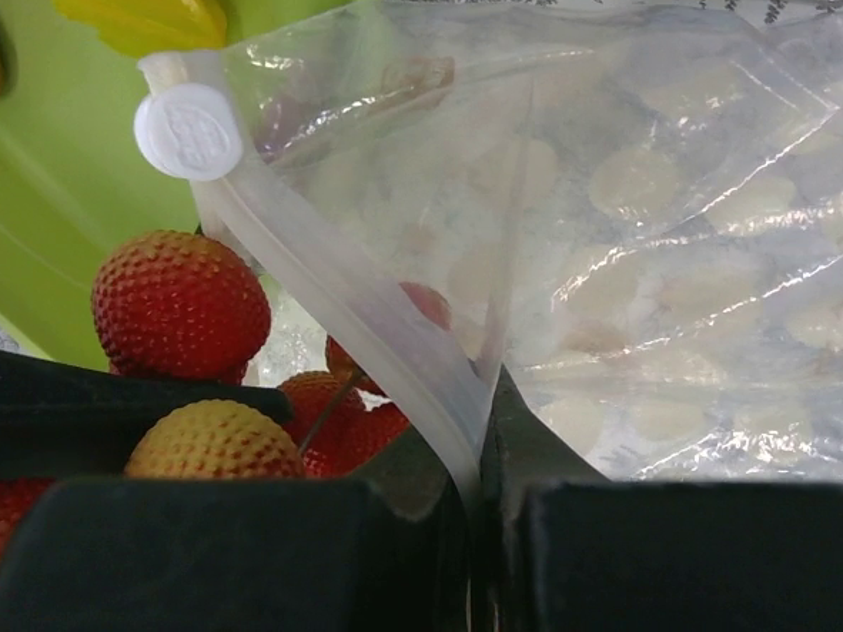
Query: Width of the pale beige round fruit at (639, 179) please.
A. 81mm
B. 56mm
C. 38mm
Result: C
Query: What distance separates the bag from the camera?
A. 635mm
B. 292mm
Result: B
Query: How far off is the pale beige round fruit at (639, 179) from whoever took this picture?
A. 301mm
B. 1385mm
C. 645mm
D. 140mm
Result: A
